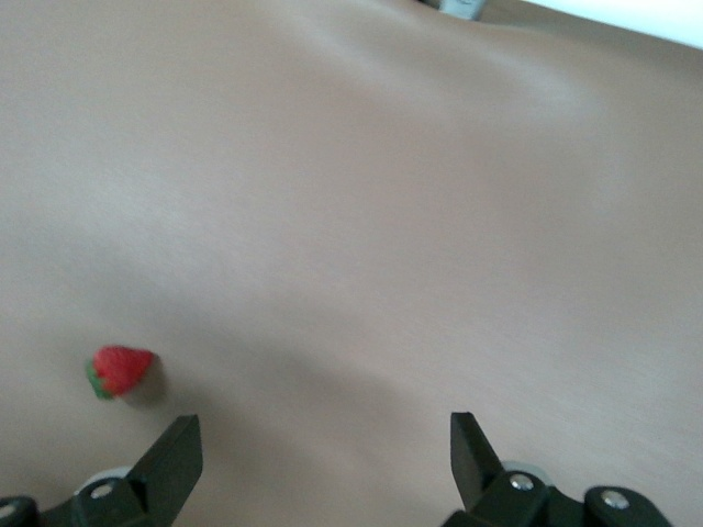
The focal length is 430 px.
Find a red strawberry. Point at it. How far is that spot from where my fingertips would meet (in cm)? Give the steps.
Where the fingertips would meet: at (326, 419), depth ≈ 16.4 cm
Red strawberry: at (115, 370), depth ≈ 26.6 cm
Forward = object depth − fingertip depth = 26.6 − 16.4 = 10.2 cm
Right of the fingertips ≈ -13.9 cm
Down from the fingertips ≈ 0.7 cm
Straight-line distance = √(forward² + right² + down²) = √(10.2² + (-13.9)² + 0.7²) = 17.3 cm
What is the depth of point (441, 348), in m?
0.27
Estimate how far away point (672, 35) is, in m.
0.29
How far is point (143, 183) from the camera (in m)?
0.31
